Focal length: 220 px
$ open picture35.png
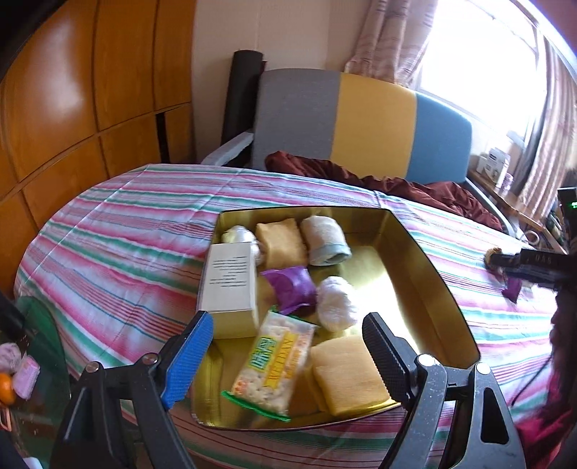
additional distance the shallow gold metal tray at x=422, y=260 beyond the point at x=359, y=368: 10 centimetres
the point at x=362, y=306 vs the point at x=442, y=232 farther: The point at x=442, y=232
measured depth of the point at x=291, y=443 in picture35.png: 14 centimetres
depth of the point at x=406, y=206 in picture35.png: 46 centimetres
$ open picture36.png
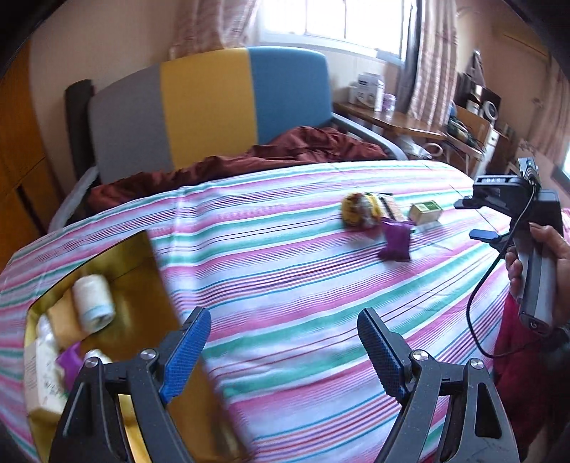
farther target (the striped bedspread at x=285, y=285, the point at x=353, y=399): The striped bedspread at x=285, y=285
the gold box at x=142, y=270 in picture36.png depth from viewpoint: 26 centimetres
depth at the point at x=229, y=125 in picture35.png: 98 centimetres
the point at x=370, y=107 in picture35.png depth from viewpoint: 79 centimetres
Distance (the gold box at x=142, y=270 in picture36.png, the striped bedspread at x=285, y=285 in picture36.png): 20 centimetres
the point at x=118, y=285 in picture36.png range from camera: 24 centimetres
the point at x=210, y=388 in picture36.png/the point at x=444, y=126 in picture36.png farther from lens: The point at x=444, y=126 in picture36.png
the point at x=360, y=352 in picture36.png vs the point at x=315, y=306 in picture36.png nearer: The point at x=360, y=352 in picture36.png
